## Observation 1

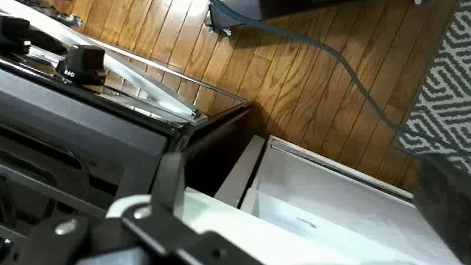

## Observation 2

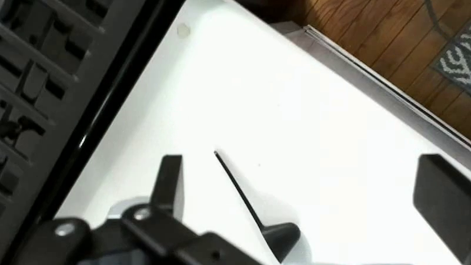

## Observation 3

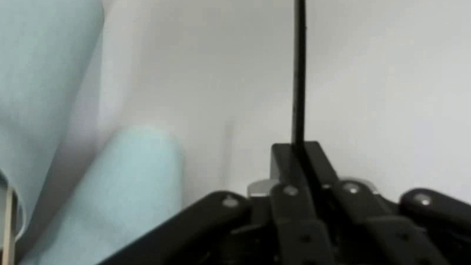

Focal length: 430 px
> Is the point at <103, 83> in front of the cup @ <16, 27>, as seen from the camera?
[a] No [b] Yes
[a]
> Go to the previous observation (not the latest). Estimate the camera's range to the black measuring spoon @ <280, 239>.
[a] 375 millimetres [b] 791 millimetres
[a]
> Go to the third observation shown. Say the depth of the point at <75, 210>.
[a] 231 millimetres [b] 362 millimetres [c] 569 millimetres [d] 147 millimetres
[a]
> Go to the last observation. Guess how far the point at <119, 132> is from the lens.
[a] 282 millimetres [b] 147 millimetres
[a]
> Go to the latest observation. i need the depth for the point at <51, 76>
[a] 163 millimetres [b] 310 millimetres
[a]
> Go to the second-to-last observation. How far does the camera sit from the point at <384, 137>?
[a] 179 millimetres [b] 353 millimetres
[b]
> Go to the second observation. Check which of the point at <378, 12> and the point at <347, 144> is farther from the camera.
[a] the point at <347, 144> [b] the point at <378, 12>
[b]
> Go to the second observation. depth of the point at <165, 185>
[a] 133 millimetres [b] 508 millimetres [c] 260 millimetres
[a]
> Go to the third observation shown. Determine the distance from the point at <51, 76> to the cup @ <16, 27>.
22 millimetres
